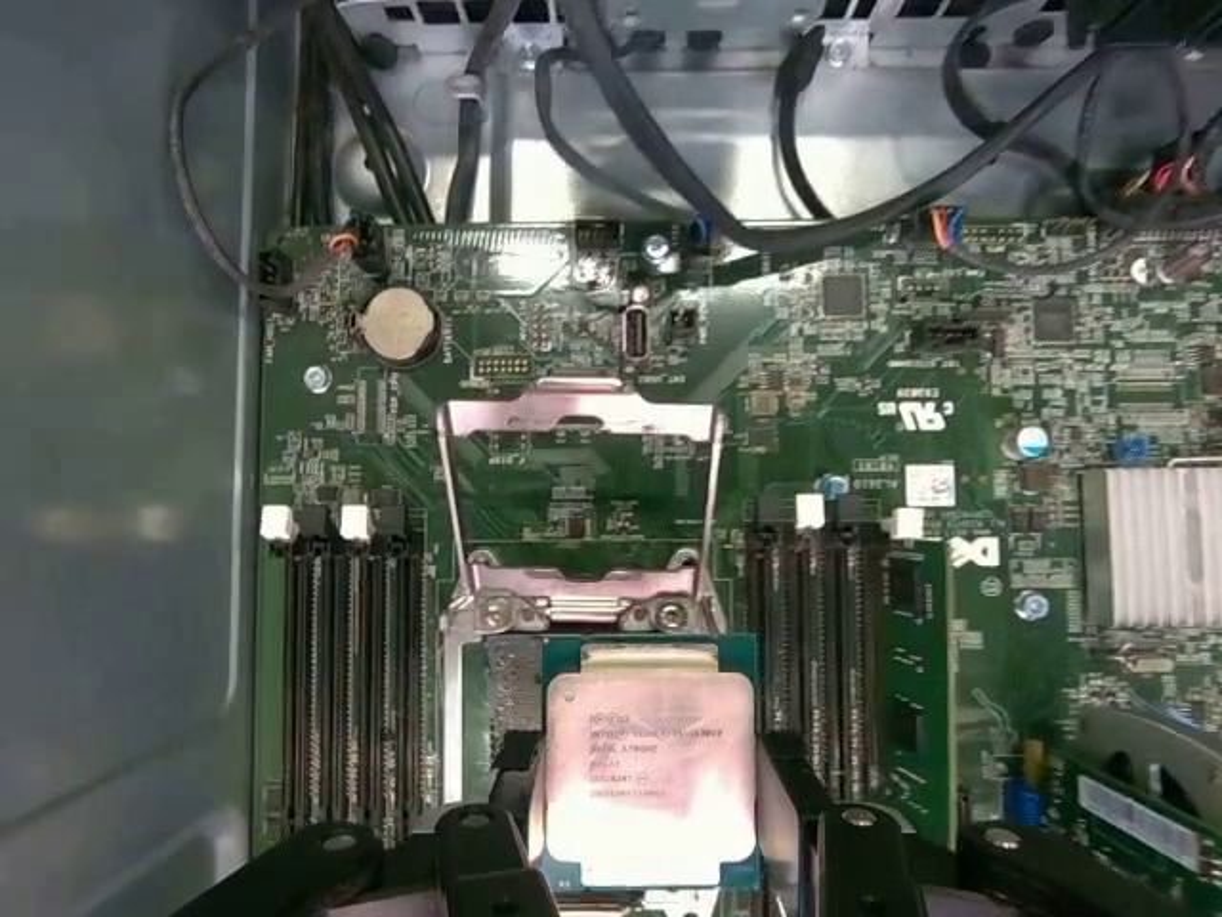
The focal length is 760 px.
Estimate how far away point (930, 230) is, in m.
0.21
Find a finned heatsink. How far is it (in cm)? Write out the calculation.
Position in the image: (1158, 545)
Edges: (1151, 467), (1151, 627)
Span in the image = 627 - 467 = 160 px
Actual span: about 4.2 cm
Depth = focal length * actual span / span in the image = 760 * 4.2 / 160 = 19.9 cm
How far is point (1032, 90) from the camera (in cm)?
22.7
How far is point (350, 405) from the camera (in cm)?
21.0
